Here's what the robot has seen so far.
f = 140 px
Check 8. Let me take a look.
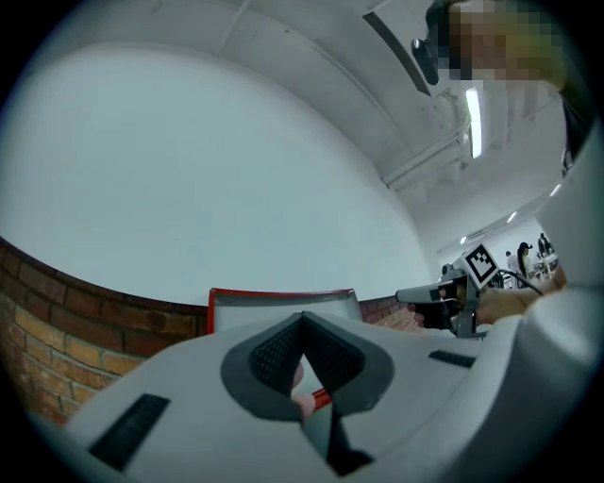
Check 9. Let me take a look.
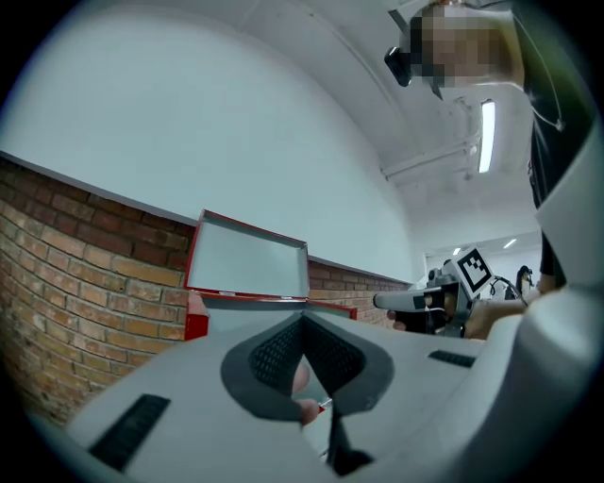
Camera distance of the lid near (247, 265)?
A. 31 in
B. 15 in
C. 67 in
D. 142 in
B
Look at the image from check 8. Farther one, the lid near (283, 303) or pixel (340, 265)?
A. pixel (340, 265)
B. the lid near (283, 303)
A
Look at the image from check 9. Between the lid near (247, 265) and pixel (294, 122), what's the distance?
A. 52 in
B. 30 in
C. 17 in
B
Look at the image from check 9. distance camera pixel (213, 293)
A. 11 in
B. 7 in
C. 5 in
A
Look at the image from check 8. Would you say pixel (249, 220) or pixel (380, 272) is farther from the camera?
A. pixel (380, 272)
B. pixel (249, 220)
A
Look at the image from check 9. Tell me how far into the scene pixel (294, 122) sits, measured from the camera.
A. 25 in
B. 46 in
A
